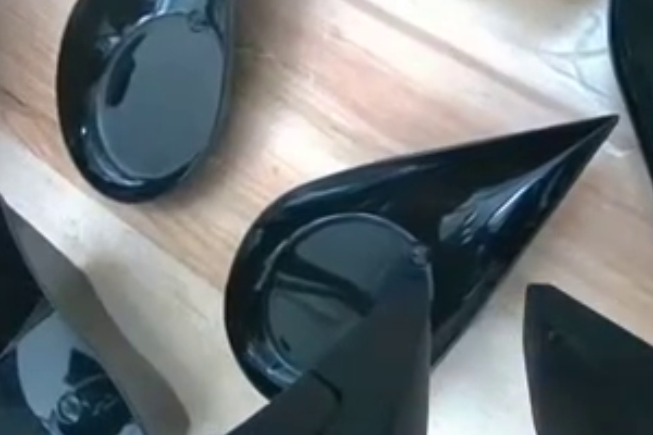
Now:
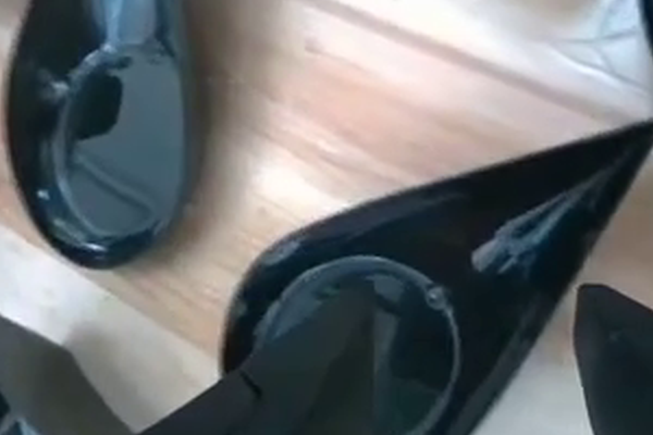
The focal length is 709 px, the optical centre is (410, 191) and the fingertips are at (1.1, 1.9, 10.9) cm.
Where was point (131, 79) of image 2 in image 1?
[176, 42]
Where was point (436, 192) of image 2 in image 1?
[423, 163]
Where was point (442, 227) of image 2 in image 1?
[427, 193]
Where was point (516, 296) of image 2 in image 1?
[481, 254]
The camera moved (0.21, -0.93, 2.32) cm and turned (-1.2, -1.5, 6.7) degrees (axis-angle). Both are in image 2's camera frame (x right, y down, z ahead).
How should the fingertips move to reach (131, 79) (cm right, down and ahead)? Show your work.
Match in image 1: (176, 42)
Lens distortion: small
Corrected for the turn = (176, 42) rotated by (1.2, 1.5, -6.7) degrees = (179, 55)
Parallax in x = 179 − 131 = 48 px
Pixels from centre = 179 − 410 = -231 px
Depth = (focal length × move right − pixels from centre × move ahead) / parallax = (709 × 0.21 − (-231) × 2.32) / 48 = (148.89 − (-535.92)) / 48 = 684.81 / 48 = 14.3 cm
Right of the camera = (x − centre x) × depth / focal length = (131 − 410) × 14.3 / 709 = -5.6 cm
Down from the camera = (y − centre y) × depth / focal length = (79 − 191) × 14.3 / 709 = -2.3 cm
Offset = (right, down, depth) − fingertips = (-5.6, -2.3, 14.3) − (1.1, 1.9, 10.9) = (-6.7, -4.2, 3.4) cm
Between the fingers? no
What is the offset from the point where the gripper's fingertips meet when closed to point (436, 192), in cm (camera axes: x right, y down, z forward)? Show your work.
Match in image 1: (423, 163)
Lens distortion: small
Corrected for the turn = (423, 163) rotated by (1.2, 1.5, -6.7) degrees = (437, 146)
Parallax in y = 146 − 192 = -46 px
Pixels from centre = 146 − 191 = -45 px
Depth = (focal length × move down − pixels from centre × move ahead) / parallax = (709 × (-0.93) − (-45) × 2.32) / (-46) = (-659.37 − (-104.4)) / (-46) = -554.97 / (-46) = 12.1 cm
Right of the camera = (x − centre x) × depth / focal length = (436 − 410) × 12.1 / 709 = 0.4 cm
Down from the camera = (y − centre y) × depth / focal length = (192 − 191) × 12.1 / 709 = 0.0 cm
Offset = (right, down, depth) − fingertips = (0.4, 0.0, 12.1) − (1.1, 1.9, 10.9) = (-0.7, -1.9, 1.2) cm
Between the fingers? no
